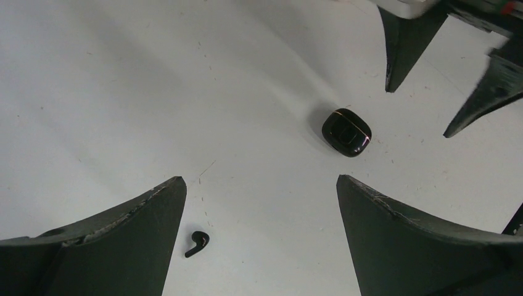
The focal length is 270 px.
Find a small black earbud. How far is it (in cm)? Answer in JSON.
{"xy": [200, 237], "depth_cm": 27.1}
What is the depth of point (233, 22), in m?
0.314
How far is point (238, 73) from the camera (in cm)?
30.7
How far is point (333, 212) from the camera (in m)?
0.298
